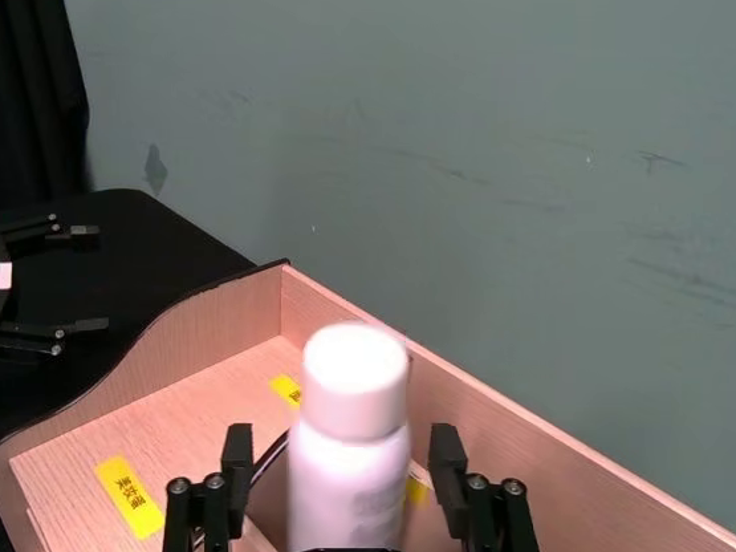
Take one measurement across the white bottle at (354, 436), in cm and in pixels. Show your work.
True size ≈ 4.2 cm
Opposite edges: (289, 438), (408, 436)
Size in the image = √((408 − 289)² + (438 − 436)²) = 119 px
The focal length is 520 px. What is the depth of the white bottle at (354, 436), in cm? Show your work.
Distance = focal length × true size / size in the image = 520 × 4.2 / 119 = 18.4 cm
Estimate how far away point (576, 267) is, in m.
0.335
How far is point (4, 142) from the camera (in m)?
0.840
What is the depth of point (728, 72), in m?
0.249
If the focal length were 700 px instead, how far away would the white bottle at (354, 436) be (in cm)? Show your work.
Distance = focal length × true size / size in the image = 700 × 4.2 / 119 = 24.7 cm
